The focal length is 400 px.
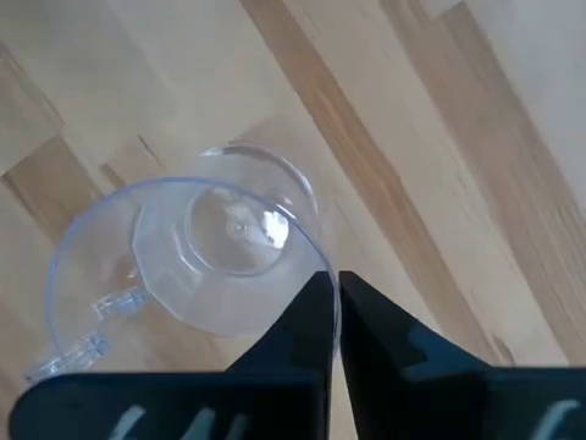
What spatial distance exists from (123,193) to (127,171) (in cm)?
1.0

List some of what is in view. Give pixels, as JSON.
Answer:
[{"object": "clear glass cup", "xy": [189, 256]}]

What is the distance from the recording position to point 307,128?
16.7cm

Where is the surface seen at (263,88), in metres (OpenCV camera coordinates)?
(-0.012, -0.054, 0.163)

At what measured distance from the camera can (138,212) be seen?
7.19 inches

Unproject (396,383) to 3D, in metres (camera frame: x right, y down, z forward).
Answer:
(0.016, 0.025, 0.060)

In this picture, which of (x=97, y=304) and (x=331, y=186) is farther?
(x=97, y=304)

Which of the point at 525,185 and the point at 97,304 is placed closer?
the point at 525,185

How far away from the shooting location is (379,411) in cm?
6.8

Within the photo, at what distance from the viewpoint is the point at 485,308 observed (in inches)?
7.41

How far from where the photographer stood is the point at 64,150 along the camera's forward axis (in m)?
0.18

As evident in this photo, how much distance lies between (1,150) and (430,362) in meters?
0.20

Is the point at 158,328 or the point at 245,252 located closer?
the point at 245,252

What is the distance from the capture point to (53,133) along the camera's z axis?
17.4 centimetres

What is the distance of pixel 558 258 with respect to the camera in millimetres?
178

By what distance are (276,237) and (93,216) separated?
0.09 metres

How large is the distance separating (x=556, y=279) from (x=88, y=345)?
0.770ft

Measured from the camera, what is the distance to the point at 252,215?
0.582 feet
